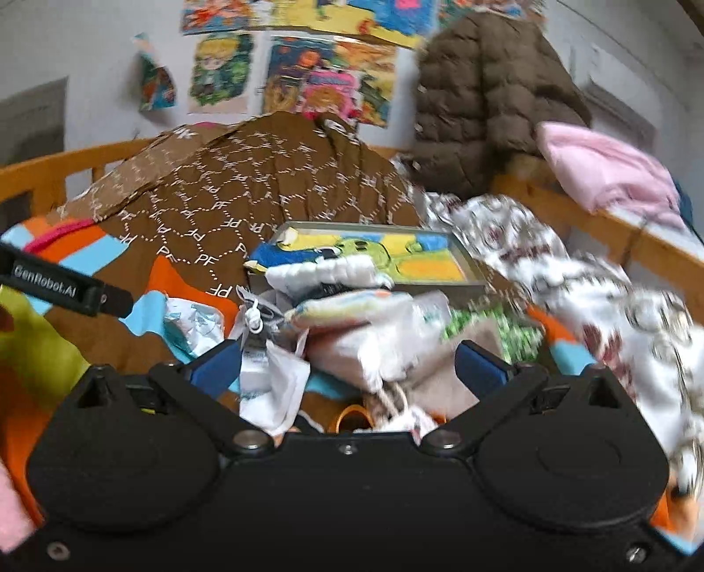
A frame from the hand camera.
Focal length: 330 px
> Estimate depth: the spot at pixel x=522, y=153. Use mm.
around 775 millimeters
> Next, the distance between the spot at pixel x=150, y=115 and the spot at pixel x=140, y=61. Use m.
around 0.28 meters
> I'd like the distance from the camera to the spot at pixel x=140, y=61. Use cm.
around 92 centimeters
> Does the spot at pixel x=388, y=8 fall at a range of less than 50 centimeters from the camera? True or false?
false
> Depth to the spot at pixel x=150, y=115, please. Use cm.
around 101 centimeters
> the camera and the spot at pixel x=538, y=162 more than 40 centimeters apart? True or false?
true
